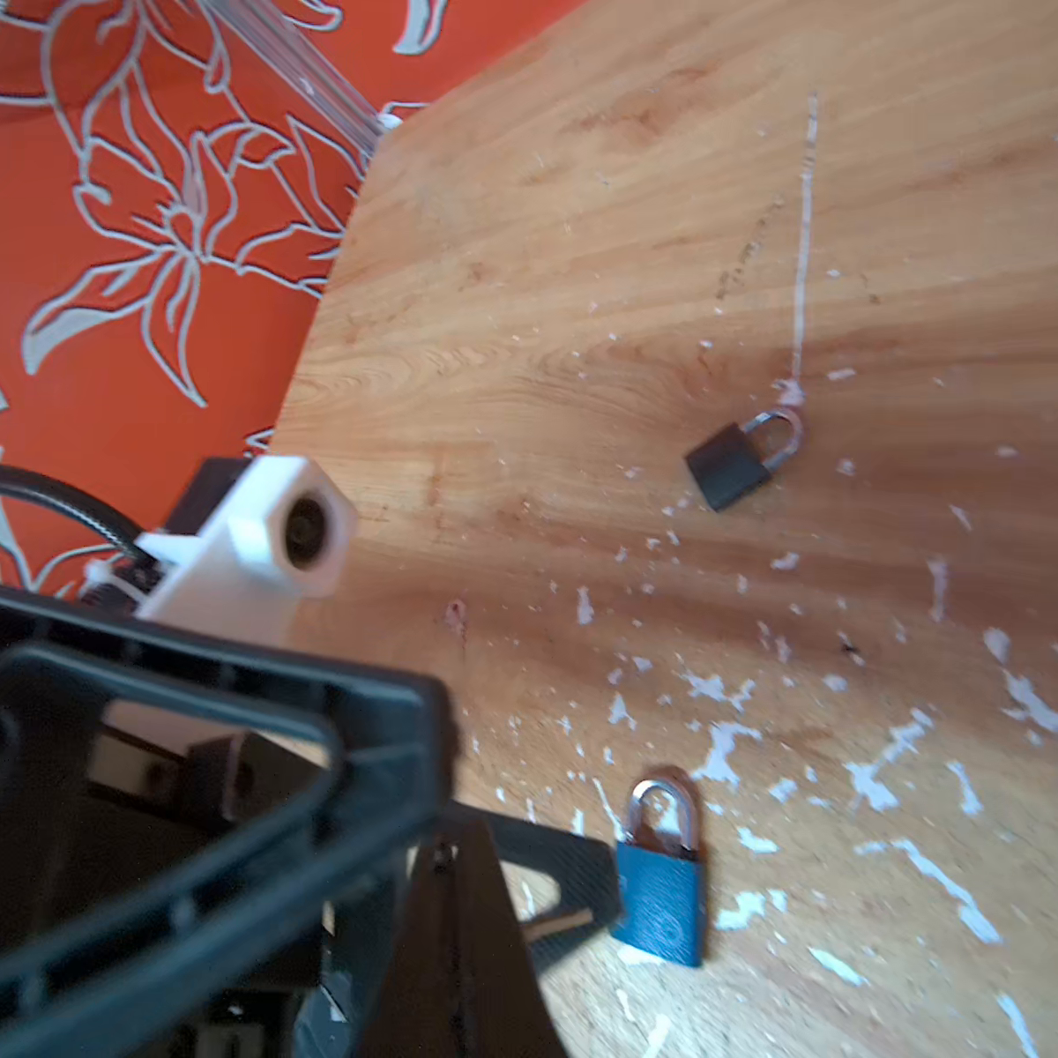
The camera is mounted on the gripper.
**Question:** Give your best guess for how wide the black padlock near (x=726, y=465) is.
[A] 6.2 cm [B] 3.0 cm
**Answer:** B

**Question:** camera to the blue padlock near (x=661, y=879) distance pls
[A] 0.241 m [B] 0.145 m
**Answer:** A

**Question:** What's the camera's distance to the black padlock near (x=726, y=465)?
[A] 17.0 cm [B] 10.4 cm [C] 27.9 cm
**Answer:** C

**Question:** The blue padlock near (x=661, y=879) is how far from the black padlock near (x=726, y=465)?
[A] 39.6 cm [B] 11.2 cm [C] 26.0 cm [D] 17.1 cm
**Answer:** D

